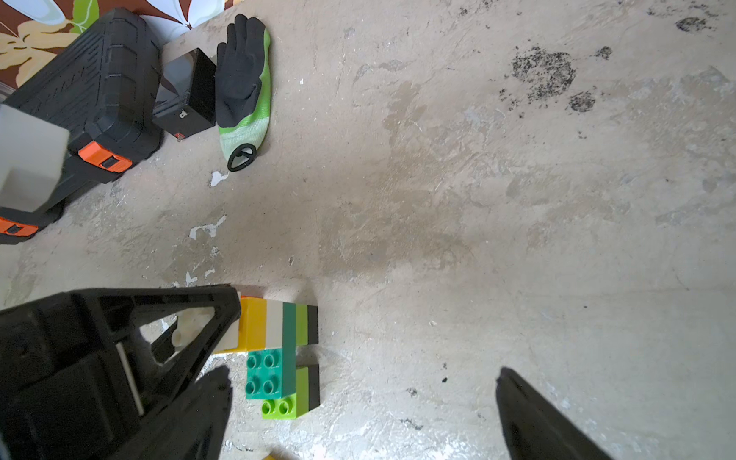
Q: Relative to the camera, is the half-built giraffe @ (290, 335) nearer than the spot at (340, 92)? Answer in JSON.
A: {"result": true}
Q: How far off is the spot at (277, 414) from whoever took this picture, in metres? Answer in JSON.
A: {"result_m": 0.22}
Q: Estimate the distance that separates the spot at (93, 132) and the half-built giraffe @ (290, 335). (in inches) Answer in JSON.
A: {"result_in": 16}
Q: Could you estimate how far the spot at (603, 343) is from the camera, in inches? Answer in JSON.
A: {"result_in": 8}
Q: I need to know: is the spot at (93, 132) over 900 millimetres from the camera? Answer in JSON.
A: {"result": false}
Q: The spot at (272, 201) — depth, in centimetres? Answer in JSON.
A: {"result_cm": 33}
